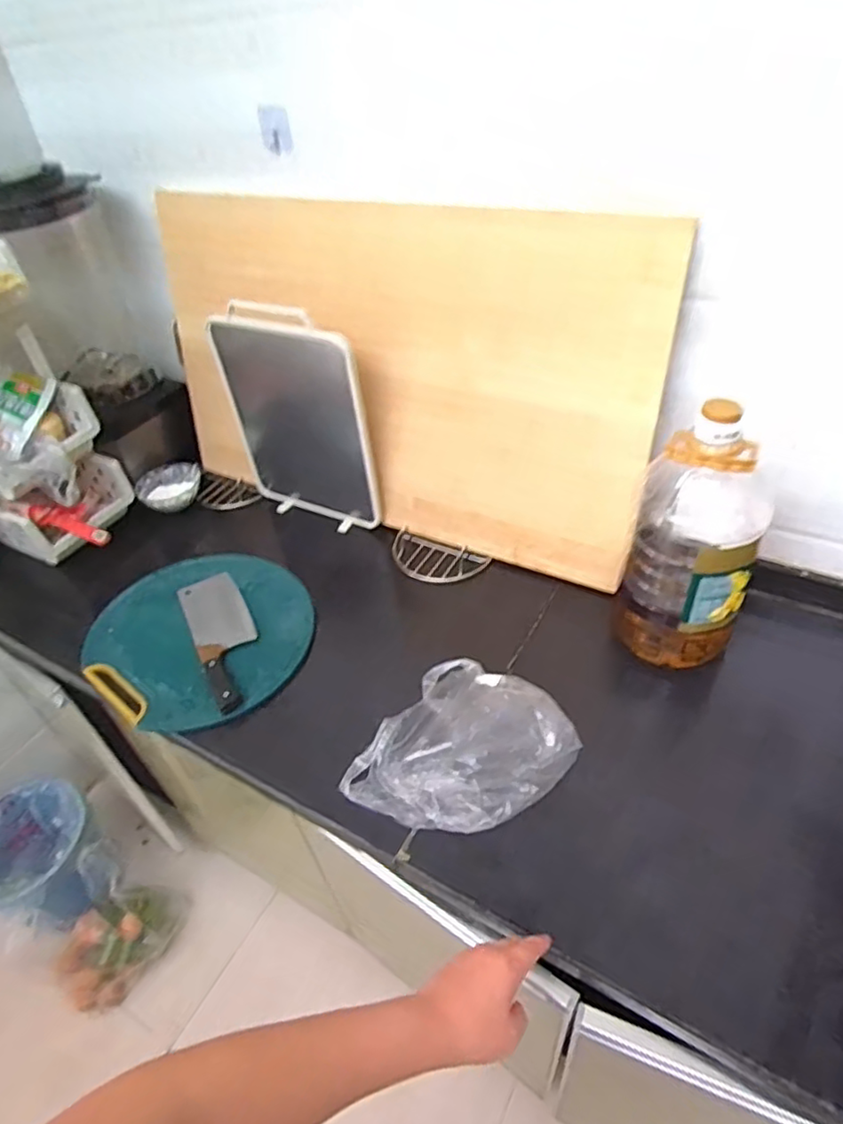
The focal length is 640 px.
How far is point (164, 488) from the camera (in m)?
1.228
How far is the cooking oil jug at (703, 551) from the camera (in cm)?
78.8
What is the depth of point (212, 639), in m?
0.965
